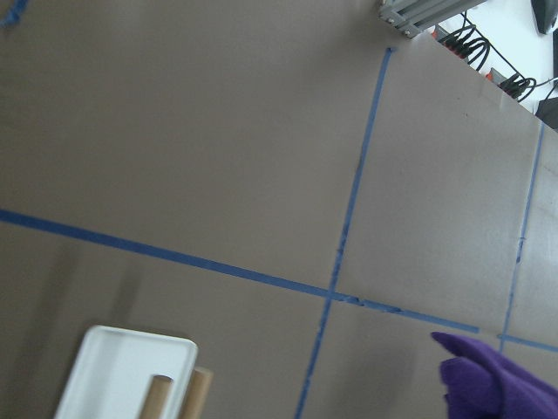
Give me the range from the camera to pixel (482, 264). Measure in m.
0.666 m.

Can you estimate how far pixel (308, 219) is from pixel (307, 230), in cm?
1.3 cm.

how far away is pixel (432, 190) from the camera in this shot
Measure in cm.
60.2 cm.

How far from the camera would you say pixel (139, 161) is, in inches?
15.3 in.

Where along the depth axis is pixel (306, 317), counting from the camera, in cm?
48.7 cm.

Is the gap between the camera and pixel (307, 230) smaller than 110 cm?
Yes.

